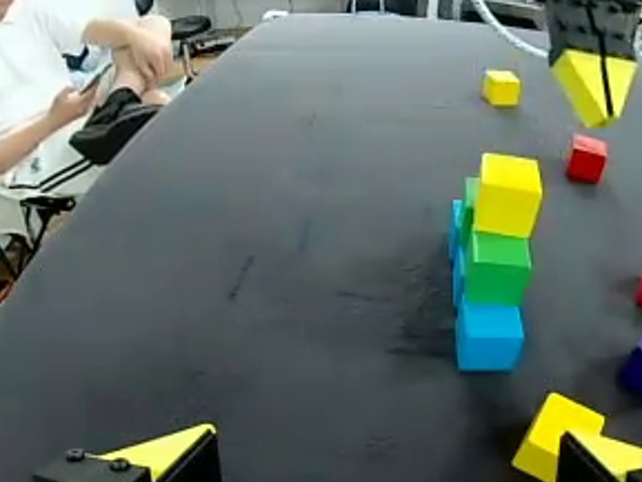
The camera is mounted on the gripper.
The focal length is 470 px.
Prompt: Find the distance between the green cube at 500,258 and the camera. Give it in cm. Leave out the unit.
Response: 22.4

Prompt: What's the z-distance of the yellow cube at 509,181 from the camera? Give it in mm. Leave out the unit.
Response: 223

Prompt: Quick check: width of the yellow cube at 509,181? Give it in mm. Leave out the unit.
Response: 32

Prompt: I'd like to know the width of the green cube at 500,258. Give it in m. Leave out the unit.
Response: 0.033

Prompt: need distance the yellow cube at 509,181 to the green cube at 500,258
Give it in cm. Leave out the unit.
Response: 3.9

